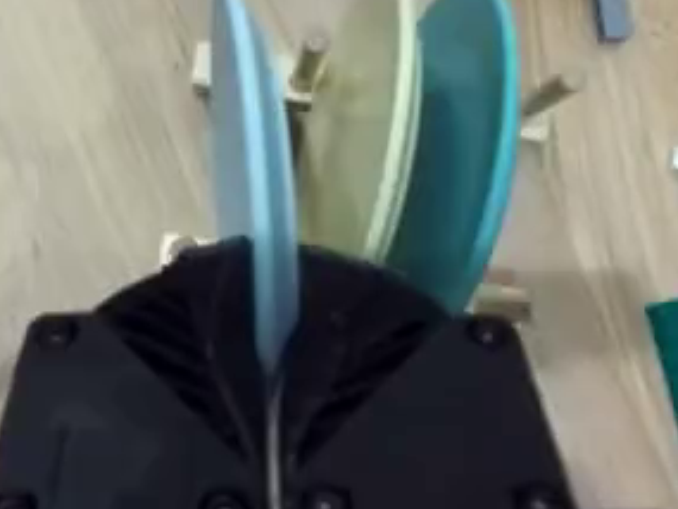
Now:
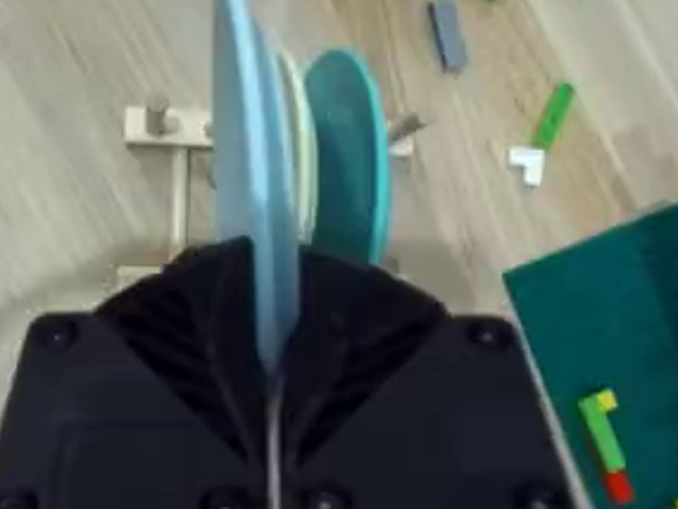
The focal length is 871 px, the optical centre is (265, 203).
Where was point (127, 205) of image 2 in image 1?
[186, 159]
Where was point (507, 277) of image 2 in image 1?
[654, 314]
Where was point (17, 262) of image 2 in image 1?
[50, 212]
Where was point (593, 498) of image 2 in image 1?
out of view
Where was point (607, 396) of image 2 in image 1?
out of view
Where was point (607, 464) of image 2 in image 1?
out of view
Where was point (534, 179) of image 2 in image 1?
out of view
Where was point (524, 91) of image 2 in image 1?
out of view
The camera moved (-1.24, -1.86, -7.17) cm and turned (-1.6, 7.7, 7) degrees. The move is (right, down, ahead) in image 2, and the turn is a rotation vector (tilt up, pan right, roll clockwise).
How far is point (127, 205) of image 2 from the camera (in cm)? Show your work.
Match in image 1: (186, 159)
Lens distortion: small
With the camera's turn undone = (186, 159) rotated by (1.6, -7.7, -7) degrees = (59, 151)
Parallax in x = 59 - 127 = -68 px
Pixels from centre = 59 - 265 = -206 px
Depth = (focal length · move right - pixels from centre · move ahead) / parallax = (871 · (-1.24) - (-206) · (-7.17)) / (-68) = (-1080.04 - 1477.02) / (-68) = -2557.06 / (-68) = 37.6 cm
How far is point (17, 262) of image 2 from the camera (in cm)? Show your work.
Match in image 1: (50, 212)
Lens distortion: small
With the camera's turn undone = (50, 212) rotated by (1.6, -7.7, -7) degrees = (-78, 222)
Parallax in x = -78 - 17 = -95 px
Pixels from centre = -78 - 265 = -343 px
Depth = (focal length · move right - pixels from centre · move ahead) / parallax = (871 · (-1.24) - (-343) · (-7.17)) / (-95) = (-1080.04 - 2459.31) / (-95) = -3539.35 / (-95) = 37.3 cm
